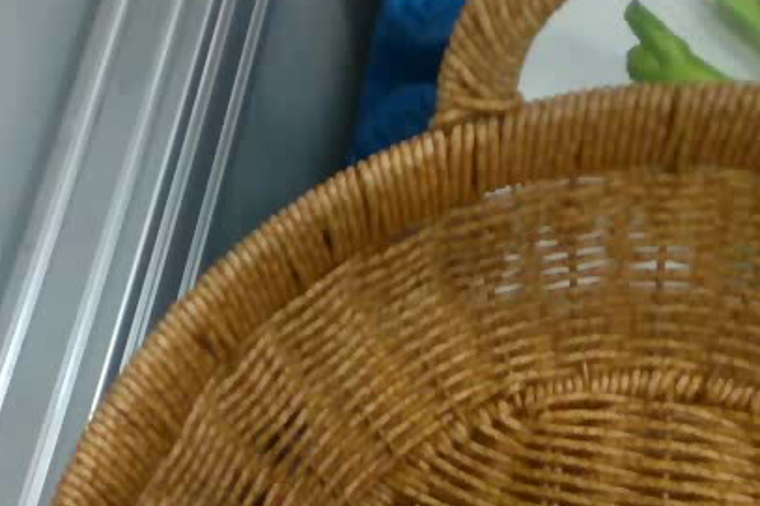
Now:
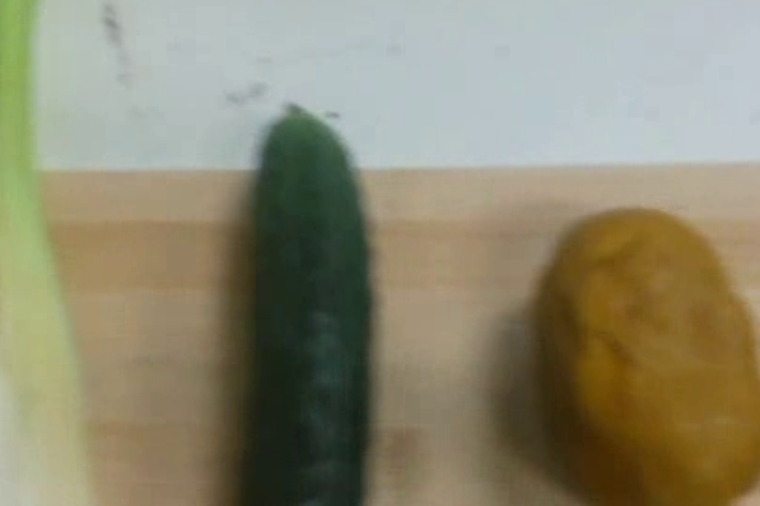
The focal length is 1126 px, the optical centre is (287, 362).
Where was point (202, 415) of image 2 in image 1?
out of view
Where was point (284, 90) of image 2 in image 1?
out of view
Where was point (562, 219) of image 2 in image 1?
out of view
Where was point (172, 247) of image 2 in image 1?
out of view
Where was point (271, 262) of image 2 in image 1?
out of view
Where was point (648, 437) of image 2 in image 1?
out of view
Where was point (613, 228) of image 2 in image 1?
out of view
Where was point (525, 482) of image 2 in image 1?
out of view
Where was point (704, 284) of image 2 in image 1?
out of view
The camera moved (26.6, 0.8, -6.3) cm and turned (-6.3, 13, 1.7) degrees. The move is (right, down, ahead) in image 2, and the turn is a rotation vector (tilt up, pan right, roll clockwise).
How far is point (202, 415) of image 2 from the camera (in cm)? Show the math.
Same point in image 1: out of view, so can't triangulate
Estimated depth ≈ 35.4 cm
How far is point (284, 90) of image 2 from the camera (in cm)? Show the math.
Same point in image 1: out of view, so can't triangulate
Estimated depth ≈ 41.2 cm
